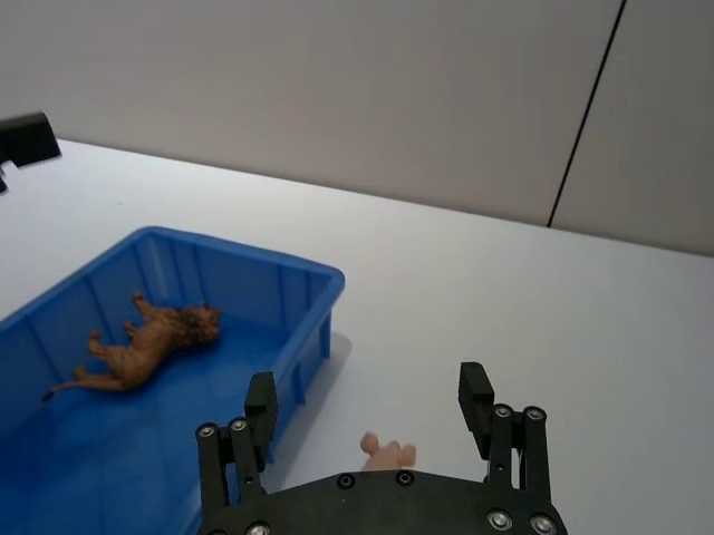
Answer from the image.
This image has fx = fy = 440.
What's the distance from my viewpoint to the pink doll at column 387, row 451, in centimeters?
Roughly 23.6 cm.
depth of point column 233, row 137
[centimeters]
Roughly 60.0 cm.
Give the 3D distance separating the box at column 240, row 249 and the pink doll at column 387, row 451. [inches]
Roughly 7.3 in.
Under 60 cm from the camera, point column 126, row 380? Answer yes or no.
Yes.
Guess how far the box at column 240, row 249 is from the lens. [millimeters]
Roughly 337 mm.
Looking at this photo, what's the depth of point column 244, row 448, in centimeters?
Roughly 14.0 cm.
